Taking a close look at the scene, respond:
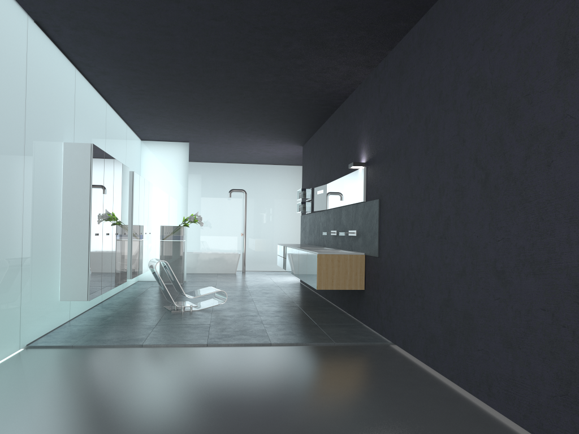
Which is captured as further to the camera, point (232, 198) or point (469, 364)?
point (232, 198)

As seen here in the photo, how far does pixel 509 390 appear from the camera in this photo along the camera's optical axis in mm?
3741

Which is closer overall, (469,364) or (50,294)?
(469,364)

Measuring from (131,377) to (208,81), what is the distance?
506 centimetres

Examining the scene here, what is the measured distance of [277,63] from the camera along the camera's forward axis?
714 centimetres

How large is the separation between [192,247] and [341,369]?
1285cm

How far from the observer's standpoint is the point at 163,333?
667 cm

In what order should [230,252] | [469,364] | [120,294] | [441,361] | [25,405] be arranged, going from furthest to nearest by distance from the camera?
[230,252] → [120,294] → [441,361] → [469,364] → [25,405]

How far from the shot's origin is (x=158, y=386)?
446cm

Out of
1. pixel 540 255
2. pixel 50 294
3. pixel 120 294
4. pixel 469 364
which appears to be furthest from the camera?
pixel 120 294

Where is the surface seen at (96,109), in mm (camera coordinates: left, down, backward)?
(3367, -2069, -8742)

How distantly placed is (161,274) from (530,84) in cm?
1062

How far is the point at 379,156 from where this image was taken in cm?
699

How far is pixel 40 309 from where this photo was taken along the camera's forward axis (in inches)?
247

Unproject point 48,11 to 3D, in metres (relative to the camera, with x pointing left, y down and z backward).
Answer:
(2.69, -2.42, -5.59)

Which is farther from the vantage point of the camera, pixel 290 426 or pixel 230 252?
pixel 230 252

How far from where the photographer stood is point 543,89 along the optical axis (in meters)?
3.41

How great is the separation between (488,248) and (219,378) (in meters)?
2.68

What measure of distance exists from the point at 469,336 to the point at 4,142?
490 centimetres

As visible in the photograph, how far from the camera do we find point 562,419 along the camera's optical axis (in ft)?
10.3

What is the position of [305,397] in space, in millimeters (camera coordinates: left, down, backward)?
(-136, 1430, -4223)

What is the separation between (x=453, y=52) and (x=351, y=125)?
12.7 ft

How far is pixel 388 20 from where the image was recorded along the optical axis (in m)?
5.66
